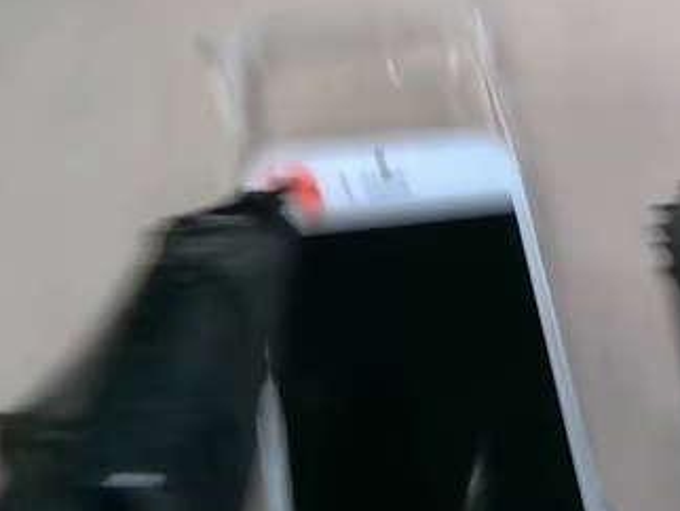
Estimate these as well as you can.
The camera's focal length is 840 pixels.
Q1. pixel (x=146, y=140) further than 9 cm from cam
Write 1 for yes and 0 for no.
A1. 1

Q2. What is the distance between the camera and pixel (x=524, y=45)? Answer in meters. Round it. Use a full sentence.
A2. Measured from the camera, pixel (x=524, y=45) is 0.17 m away.

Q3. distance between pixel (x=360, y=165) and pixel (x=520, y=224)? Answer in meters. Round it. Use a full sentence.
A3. The real-world distance between pixel (x=360, y=165) and pixel (x=520, y=224) is approximately 0.03 m.

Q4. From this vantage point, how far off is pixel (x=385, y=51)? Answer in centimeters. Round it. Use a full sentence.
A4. The estimated depth of pixel (x=385, y=51) from the camera is 17 cm.

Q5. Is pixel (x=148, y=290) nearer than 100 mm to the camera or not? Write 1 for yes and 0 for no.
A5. 1

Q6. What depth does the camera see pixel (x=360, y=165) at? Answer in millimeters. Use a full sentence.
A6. The camera is separated from pixel (x=360, y=165) by 157 mm.

